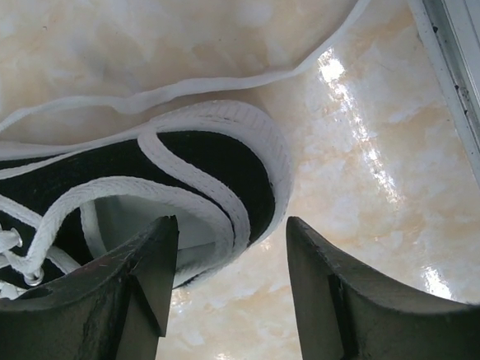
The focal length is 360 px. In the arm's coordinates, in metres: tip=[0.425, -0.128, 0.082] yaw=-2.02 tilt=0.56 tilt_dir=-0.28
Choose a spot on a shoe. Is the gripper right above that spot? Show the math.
Shoe: pixel (11, 210)
Going straight down, the gripper lands at: (228, 222)
Error right in the image ≈ -0.089 m
Error up in the image ≈ 0.005 m
Image right, in the arm's axes = (cos(yaw), sin(yaw)) = (cos(-2.02), sin(-2.02)) = (-0.434, -0.901)
Image up, in the arm's axes = (-sin(yaw), cos(yaw)) = (0.901, -0.434)
Move = error right * image right + error up * image up = -0.089 * (-0.434, -0.901) + 0.005 * (0.901, -0.434) = (0.043, 0.078) m
Target = tip + move = (0.425, -0.128) + (0.043, 0.078) = (0.468, -0.050) m
Length of the move = sqrt(0.043^2 + 0.078^2) = 0.089 m
Lined up (within 0.02 m)? 0.089 >= 0.02, so no
